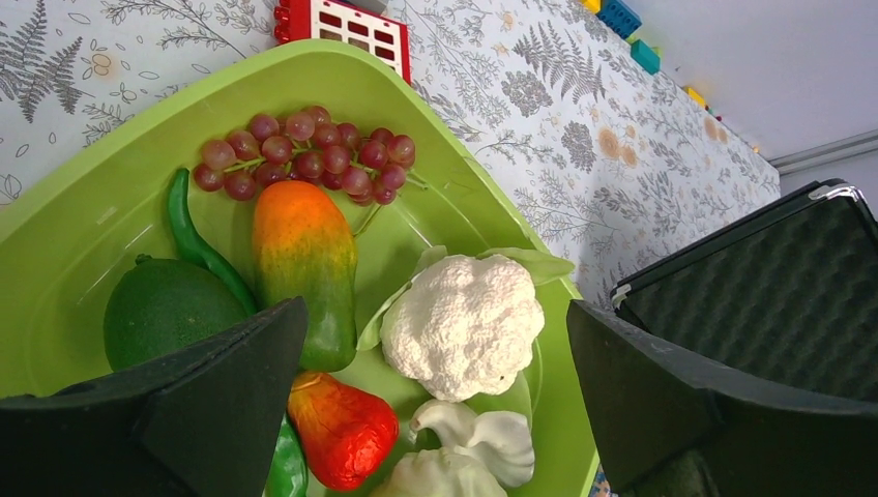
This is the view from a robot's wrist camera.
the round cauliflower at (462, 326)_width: 9.5 cm.
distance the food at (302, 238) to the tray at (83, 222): 10.4 cm.
